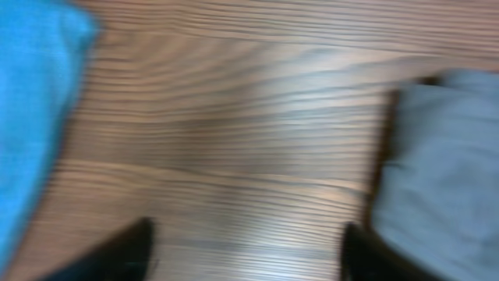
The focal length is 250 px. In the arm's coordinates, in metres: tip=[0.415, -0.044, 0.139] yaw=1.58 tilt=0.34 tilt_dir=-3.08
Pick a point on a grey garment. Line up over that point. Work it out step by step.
Grey garment: pixel (435, 217)
Spot straight below the gripper: (252, 159)
Gap right in the image ~ 0.149 m
Gap up in the image ~ -0.038 m
Image right, in the arm's axes = (cos(yaw), sin(yaw)) = (cos(1.58), sin(1.58)) = (-0.009, 1.000)
Image up, in the arm's axes = (-sin(yaw), cos(yaw)) = (-1.000, -0.009)
Move = gap right * image right + gap up * image up = 0.149 * (-0.009, 1.000) + (-0.038) * (-1.000, -0.009) = (0.037, 0.149) m
New position = tip + move = (0.415, -0.044) + (0.037, 0.149) = (0.452, 0.105) m
Length of the move = sqrt(0.037**2 + 0.149**2) = 0.154 m
Lined up before the move (within 0.02 m)? 0.154 >= 0.02, so no
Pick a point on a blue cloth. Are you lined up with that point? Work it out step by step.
Blue cloth: pixel (47, 30)
Spot straight below the gripper: (252, 159)
Gap right in the image ~ -0.164 m
Gap up in the image ~ 0.110 m
Image right, in the arm's axes = (cos(yaw), sin(yaw)) = (cos(1.58), sin(1.58)) = (-0.009, 1.000)
Image up, in the arm's axes = (-sin(yaw), cos(yaw)) = (-1.000, -0.009)
Move = gap right * image right + gap up * image up = -0.164 * (-0.009, 1.000) + 0.110 * (-1.000, -0.009) = (-0.109, -0.165) m
New position = tip + move = (0.415, -0.044) + (-0.109, -0.165) = (0.306, -0.209) m
Length of the move = sqrt((-0.109)**2 + (-0.165)**2) = 0.198 m
Lined up (within 0.02 m)? 0.198 >= 0.02, so no
